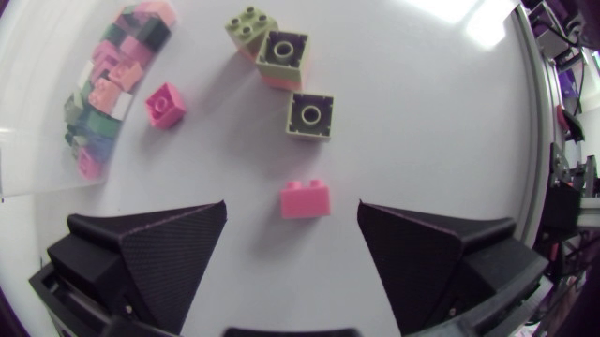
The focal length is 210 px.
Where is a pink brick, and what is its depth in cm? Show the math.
Location: (305, 200)
Edges: (280, 201), (329, 197)
Size in pixels = √((329 − 280)² + (201 − 197)²) = 49 px
Real size ≈ 3.1 cm
Depth = focal length × real size ÷ size in pixels = 210 × 3.1 ÷ 49 = 13.3 cm
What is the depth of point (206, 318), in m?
0.157
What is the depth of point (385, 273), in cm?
7.0
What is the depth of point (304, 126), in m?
0.151
